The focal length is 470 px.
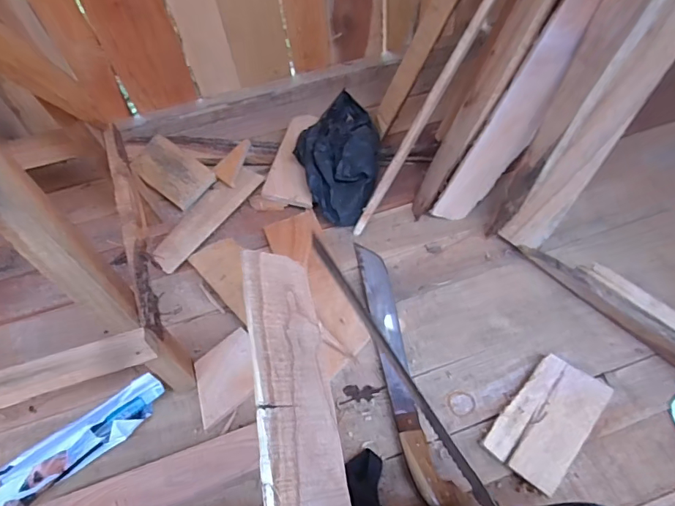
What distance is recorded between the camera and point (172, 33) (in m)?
0.887

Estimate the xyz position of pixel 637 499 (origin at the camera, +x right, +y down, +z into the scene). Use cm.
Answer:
(37.8, 31.5, 59.7)

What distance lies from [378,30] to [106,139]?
26.75 inches

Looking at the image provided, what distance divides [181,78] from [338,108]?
333 millimetres

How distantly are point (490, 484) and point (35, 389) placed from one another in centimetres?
57.5

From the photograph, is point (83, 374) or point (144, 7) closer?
point (83, 374)

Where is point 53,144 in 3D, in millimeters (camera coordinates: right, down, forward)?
(-438, -166, 698)

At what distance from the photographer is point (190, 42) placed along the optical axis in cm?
91.6

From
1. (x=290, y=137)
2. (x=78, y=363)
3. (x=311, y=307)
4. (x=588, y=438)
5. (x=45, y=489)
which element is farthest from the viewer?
(x=290, y=137)

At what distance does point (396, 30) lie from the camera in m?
1.101

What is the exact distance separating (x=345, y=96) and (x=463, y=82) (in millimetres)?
222

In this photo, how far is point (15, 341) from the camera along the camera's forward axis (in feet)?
2.301

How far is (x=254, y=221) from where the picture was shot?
0.847 metres

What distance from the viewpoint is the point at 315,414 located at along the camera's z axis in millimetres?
365

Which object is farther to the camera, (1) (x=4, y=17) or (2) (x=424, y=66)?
(2) (x=424, y=66)

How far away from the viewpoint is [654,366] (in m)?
0.700

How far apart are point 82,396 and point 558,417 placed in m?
0.688

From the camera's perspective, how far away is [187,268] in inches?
30.88

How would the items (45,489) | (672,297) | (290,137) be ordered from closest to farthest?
(45,489), (672,297), (290,137)

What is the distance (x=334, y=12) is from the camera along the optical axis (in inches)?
39.19

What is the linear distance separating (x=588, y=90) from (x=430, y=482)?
563mm

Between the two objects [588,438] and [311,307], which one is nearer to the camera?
[311,307]

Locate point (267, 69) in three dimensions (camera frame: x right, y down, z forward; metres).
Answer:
(-0.156, -0.397, 1.033)
